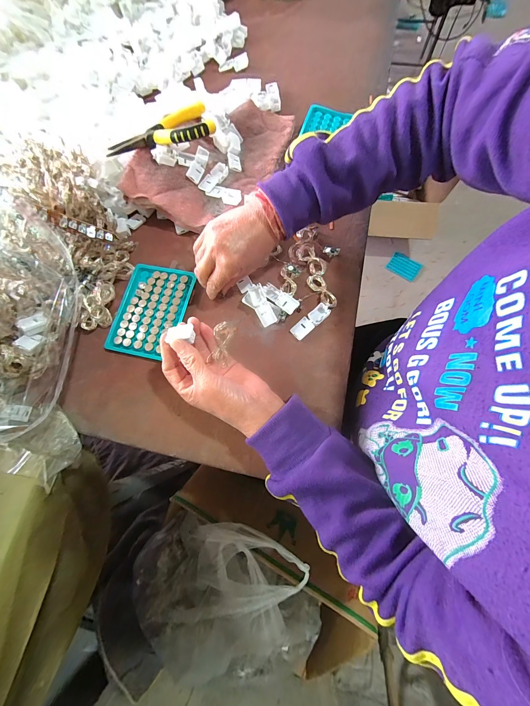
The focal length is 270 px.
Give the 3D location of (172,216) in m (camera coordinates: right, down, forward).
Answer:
(-0.134, -0.200, 0.386)

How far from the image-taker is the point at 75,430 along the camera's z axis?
1.103 feet

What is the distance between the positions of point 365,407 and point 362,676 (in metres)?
1.050

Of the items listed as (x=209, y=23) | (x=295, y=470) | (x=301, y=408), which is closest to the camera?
(x=295, y=470)

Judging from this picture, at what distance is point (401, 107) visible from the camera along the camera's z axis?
248mm

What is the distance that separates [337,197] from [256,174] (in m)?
0.183

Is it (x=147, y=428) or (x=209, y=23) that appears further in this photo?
(x=209, y=23)

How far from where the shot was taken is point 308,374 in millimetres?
331

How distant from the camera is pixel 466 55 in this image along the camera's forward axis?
8.85 inches

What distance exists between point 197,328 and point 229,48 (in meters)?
0.588

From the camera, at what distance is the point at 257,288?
35.0 cm

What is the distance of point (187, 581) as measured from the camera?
1.690 ft

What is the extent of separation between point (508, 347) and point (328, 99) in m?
0.541

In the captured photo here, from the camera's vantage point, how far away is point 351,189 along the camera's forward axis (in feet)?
0.951

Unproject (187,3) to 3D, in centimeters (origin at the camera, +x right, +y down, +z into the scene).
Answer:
(-15.2, -68.1, 51.8)

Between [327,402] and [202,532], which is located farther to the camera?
[202,532]

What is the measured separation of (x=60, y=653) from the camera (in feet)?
1.336

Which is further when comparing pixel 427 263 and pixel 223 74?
pixel 427 263

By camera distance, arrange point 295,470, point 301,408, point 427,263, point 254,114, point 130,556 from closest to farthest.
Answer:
point 295,470
point 301,408
point 254,114
point 130,556
point 427,263

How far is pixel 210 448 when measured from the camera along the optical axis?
31.8cm

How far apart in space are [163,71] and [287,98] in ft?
0.770

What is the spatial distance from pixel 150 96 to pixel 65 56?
0.178m

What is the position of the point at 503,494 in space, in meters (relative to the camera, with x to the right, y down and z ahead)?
(0.138, 0.082, 0.154)
